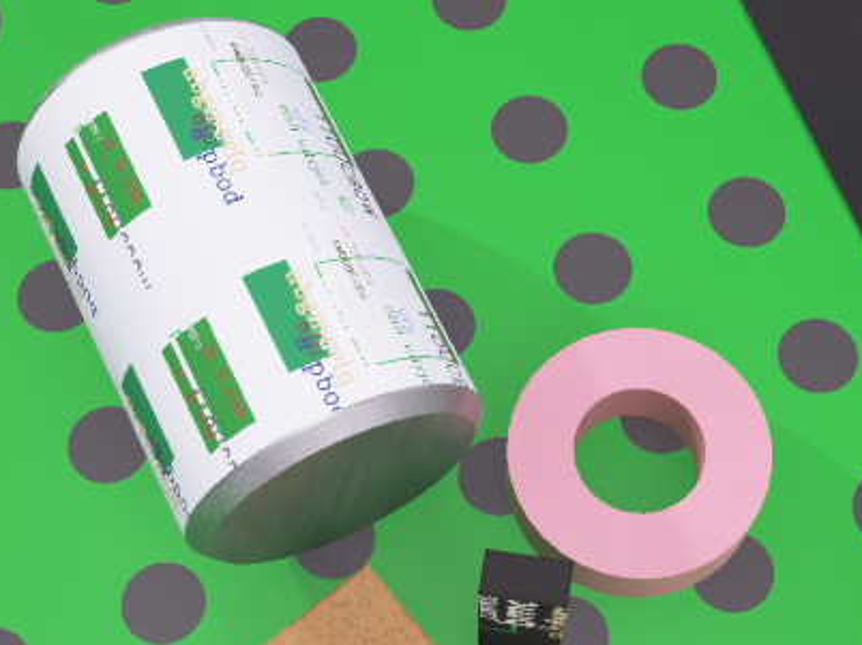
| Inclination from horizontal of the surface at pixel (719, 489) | 0° |
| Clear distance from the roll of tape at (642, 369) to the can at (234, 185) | 0.4in |
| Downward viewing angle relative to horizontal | 66° |
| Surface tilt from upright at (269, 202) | 72° |
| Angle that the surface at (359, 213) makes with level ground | 53° |
